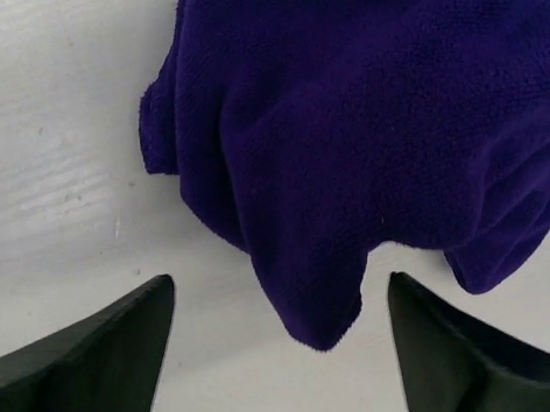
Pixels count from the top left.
- Estimate how far from the lens the purple towel near (393, 130) is. Tell me briefly.
- Roughly 11.0 cm.
- Estimate depth: the spot at pixel (51, 134). Answer in a sentence.
- The camera is 16.8 cm from the spot at pixel (51, 134).
- How far off is the spot at pixel (408, 368) from whoever took this picture? Answer in a sentence.
- The depth is 12.6 cm.
- Check: the spot at pixel (19, 47) nearer than 8 cm to camera?
- No
- Tell me the distance from the camera to the spot at pixel (6, 283). Tell me briefly.
- 18.7 cm or so.
- I want to know how far the spot at pixel (273, 392) is from the camera. Tell me briefly.
- Around 24.2 cm.
- Guess how far the spot at pixel (132, 106) is from the lens. Tell me briefly.
- Looks like 16.9 cm.
